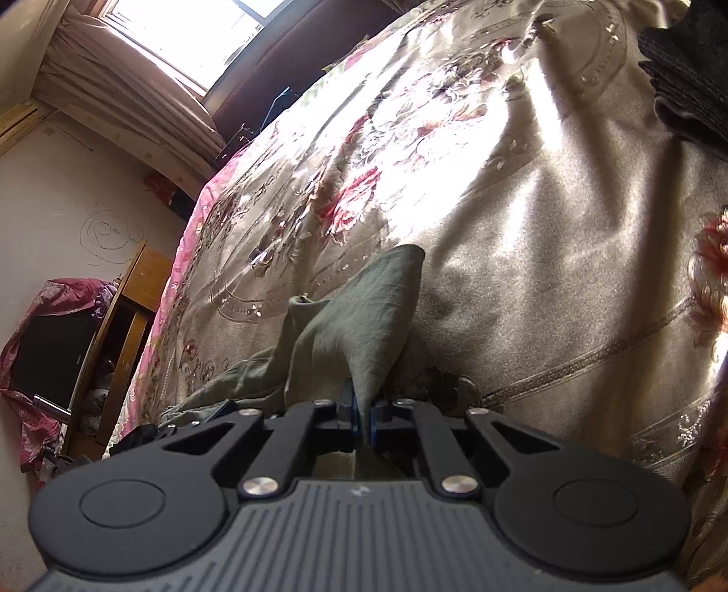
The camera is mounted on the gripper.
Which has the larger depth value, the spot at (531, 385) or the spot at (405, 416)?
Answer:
the spot at (531, 385)
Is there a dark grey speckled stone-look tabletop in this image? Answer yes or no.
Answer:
no
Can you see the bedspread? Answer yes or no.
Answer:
yes
